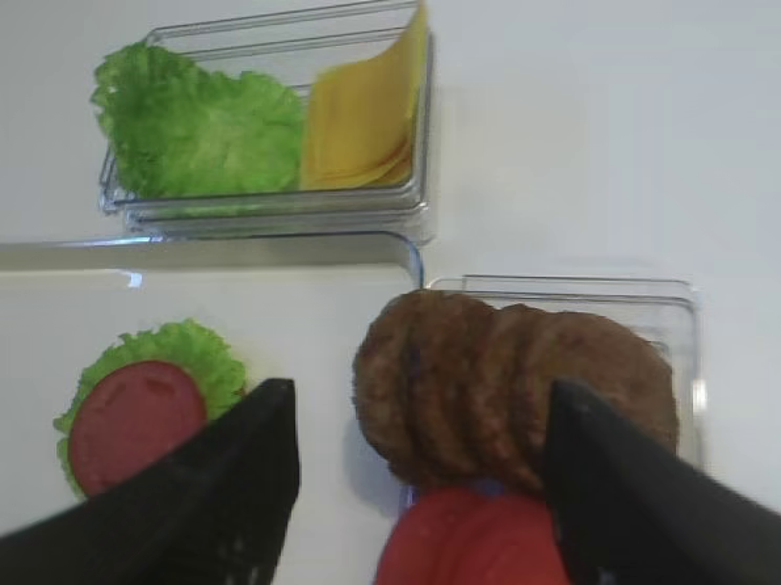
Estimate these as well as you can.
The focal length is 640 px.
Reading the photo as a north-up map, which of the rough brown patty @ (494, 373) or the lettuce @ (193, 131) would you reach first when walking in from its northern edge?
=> the lettuce
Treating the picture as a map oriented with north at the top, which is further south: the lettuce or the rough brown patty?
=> the rough brown patty
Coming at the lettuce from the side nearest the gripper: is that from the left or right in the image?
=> right
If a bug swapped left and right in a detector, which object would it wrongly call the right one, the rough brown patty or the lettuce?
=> the lettuce
